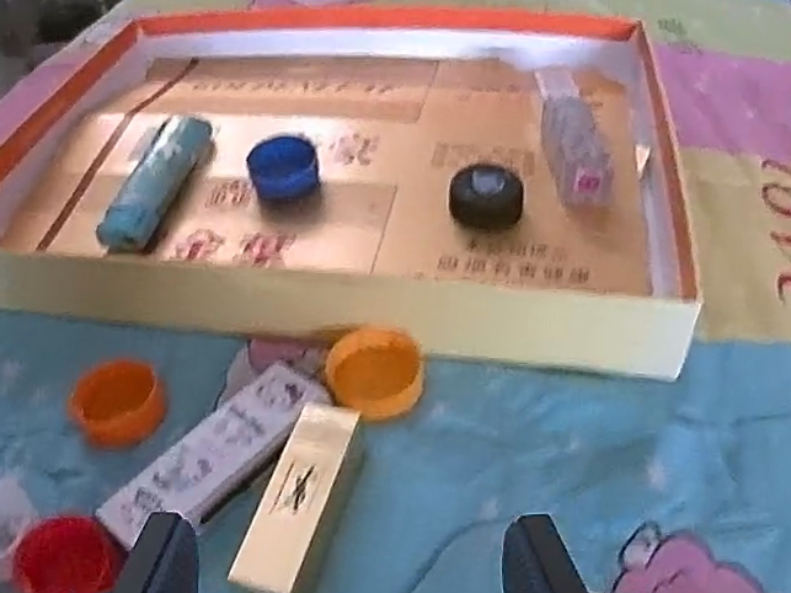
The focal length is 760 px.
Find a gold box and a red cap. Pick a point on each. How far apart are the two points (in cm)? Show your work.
Gold box: pixel (278, 560), depth ~ 18.3 cm
Red cap: pixel (65, 560), depth ~ 20.0 cm
Offset across the image ~ 6.4 cm
Depth offset = 20.0 - 18.3 = 1.7 cm
Straight-line distance = sqrt(offset across the image**2 + depth offset**2) = sqrt(6.4**2 + 1.7**2) = 6.6 cm
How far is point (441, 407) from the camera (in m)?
0.234
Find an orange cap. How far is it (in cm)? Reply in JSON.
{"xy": [121, 400], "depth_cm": 24.2}
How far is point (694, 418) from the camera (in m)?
0.220
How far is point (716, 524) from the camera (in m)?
0.193
